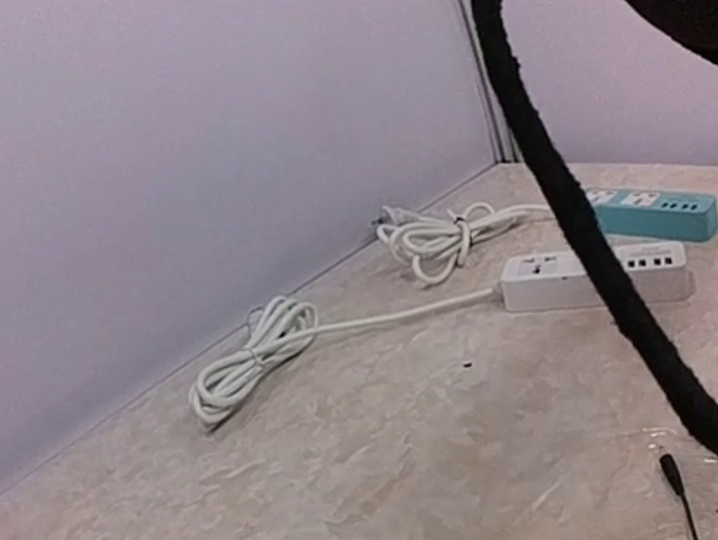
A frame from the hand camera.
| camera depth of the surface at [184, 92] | 25.0 inches |
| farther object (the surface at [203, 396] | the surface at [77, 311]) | the surface at [77, 311] |
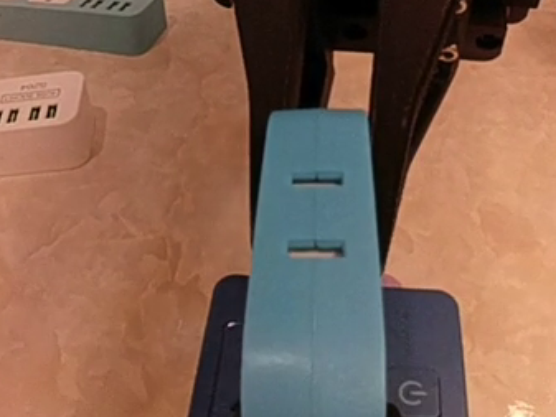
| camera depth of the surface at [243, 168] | 11.7 inches |
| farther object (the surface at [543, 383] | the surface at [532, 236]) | the surface at [532, 236] |
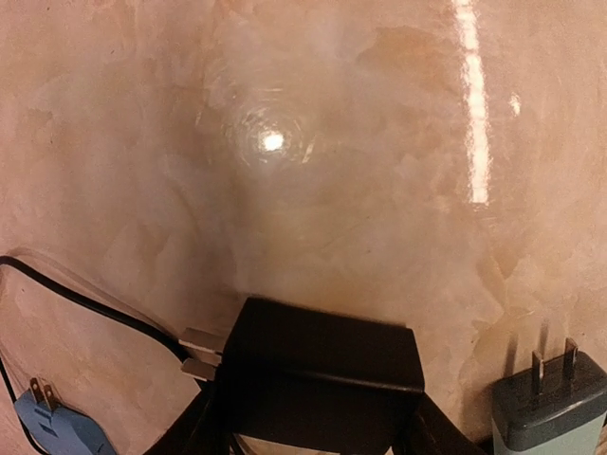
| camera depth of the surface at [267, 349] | 3.1 inches |
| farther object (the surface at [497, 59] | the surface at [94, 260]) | the surface at [94, 260] |
